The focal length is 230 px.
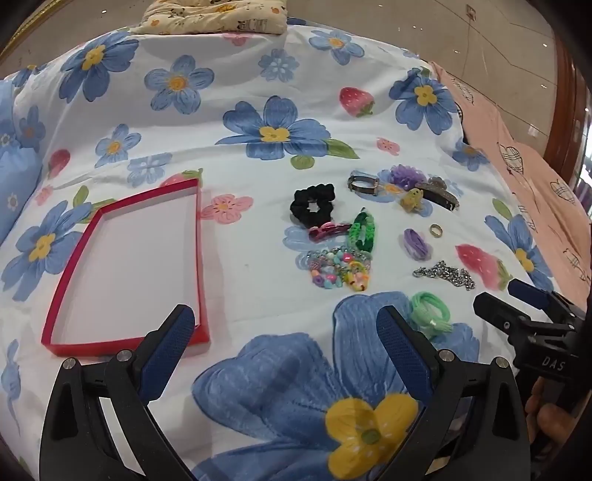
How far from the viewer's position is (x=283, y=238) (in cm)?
28.1

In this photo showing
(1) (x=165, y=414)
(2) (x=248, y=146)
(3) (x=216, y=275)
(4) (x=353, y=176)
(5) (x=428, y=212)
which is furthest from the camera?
(2) (x=248, y=146)

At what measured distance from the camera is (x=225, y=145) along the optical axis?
444 millimetres

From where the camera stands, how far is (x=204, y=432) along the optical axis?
10.8 centimetres

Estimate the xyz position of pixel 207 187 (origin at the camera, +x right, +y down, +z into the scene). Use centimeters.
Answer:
(-13.5, -9.7, 37.4)

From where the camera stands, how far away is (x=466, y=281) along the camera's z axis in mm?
222

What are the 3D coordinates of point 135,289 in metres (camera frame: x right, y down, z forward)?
(-0.173, 0.053, 0.218)

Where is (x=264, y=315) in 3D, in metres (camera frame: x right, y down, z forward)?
(-0.019, 0.065, 0.198)

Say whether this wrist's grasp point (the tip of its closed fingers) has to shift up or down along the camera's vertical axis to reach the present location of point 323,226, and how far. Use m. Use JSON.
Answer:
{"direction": "up", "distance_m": 0.056}

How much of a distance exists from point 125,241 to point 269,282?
9.12 inches

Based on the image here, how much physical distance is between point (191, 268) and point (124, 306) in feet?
0.305

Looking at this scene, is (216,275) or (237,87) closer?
(216,275)

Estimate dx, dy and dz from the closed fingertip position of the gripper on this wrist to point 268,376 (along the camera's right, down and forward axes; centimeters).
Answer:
(-1.1, 5.5, 0.5)

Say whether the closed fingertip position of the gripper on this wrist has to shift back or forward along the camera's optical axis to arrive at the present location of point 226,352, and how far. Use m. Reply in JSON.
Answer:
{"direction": "forward", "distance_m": 0.039}

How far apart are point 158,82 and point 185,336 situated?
1.966 feet

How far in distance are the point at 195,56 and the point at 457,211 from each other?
0.695 meters

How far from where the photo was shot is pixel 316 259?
0.840 feet

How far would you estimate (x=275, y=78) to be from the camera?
19.57 inches

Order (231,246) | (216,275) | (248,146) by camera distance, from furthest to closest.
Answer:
(248,146)
(231,246)
(216,275)

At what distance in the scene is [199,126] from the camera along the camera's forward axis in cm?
49.0

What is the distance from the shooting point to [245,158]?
43.6 cm

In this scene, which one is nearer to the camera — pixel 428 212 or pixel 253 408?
pixel 253 408

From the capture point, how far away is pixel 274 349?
0.149 m

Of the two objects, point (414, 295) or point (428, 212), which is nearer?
point (414, 295)

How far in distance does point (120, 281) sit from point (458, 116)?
2.933 ft

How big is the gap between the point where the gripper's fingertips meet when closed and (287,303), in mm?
82

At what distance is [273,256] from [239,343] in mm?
111
